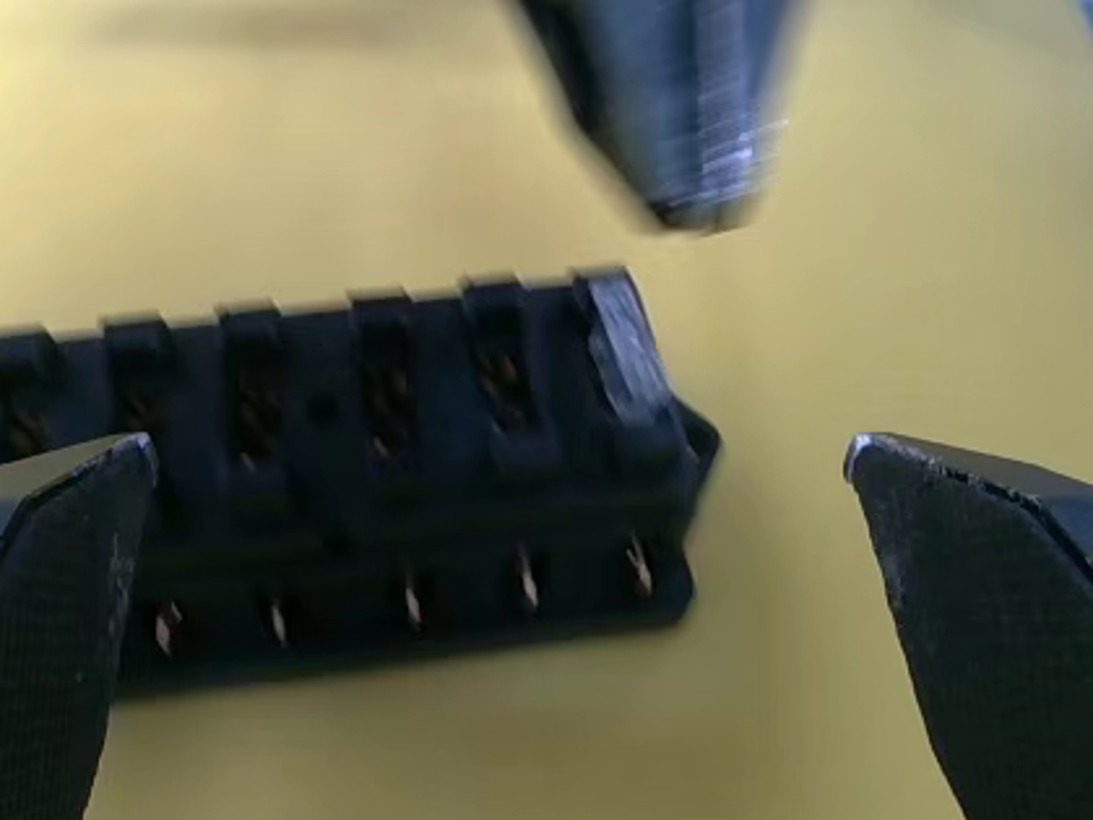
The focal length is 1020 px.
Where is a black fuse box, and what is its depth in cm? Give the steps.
Pixel: (402, 480)
Endpoints: (332, 311), (370, 663)
Size in pixels = √((370 - 332)² + (663 - 311)²) = 354 px
Real size ≈ 4.5 cm
Depth = focal length · real size / size in pixels = 1020 · 4.5 / 354 = 13.0 cm
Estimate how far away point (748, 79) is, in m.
0.082
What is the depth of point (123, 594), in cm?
9.3
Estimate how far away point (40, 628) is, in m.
0.073
